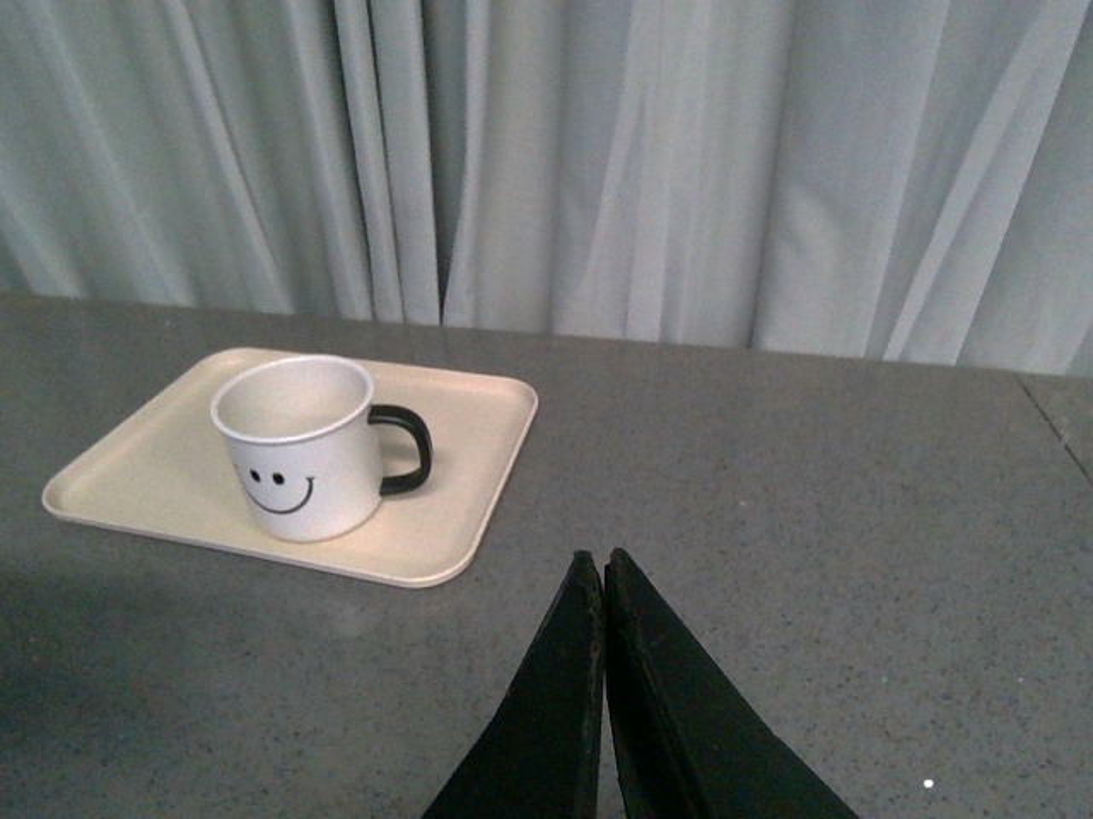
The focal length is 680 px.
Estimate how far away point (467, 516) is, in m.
0.450
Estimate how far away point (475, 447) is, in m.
0.513
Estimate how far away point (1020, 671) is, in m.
0.348
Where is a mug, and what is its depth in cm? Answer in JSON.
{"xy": [298, 417], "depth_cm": 46.5}
